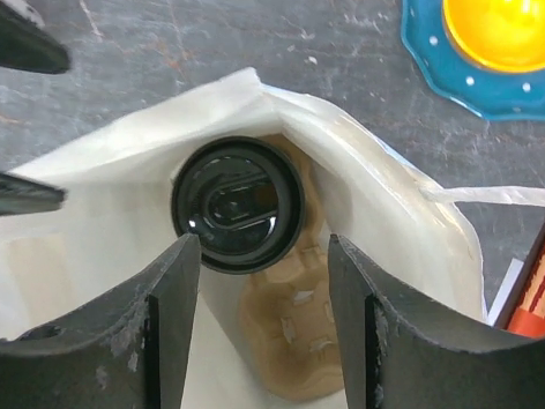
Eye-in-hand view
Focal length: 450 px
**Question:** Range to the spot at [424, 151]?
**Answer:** 41.2 cm

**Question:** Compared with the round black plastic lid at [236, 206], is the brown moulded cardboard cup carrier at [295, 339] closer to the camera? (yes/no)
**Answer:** no

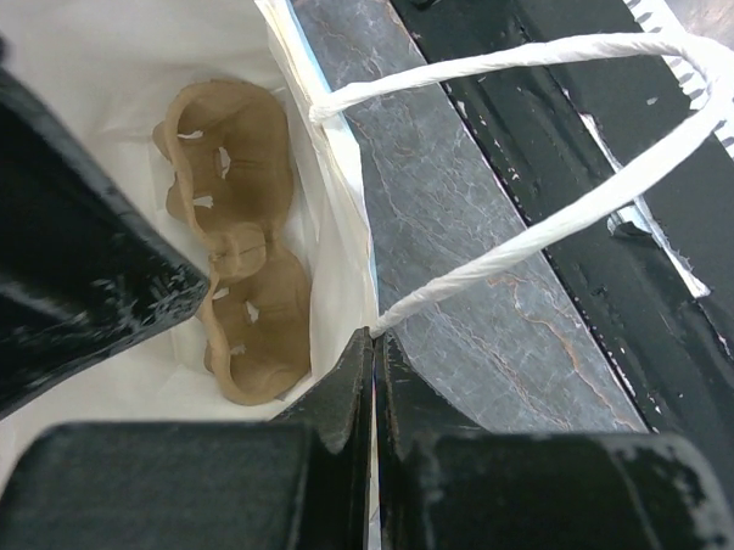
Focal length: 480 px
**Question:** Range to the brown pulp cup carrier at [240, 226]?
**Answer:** 32.6 cm

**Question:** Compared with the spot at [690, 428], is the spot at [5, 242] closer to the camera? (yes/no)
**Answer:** yes

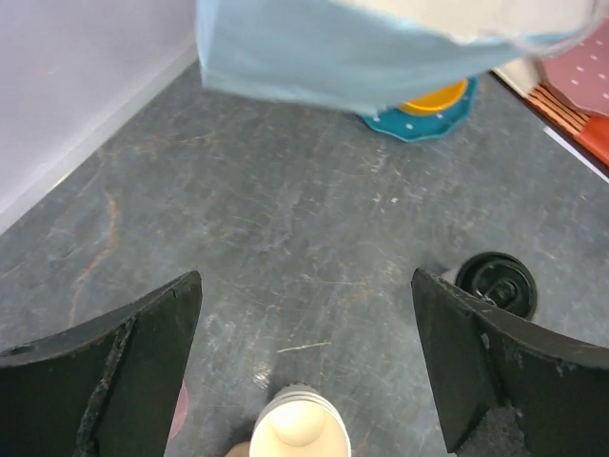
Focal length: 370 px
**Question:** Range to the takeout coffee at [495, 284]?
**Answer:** 38.0 cm

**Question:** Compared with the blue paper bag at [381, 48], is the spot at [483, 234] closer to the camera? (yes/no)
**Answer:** no

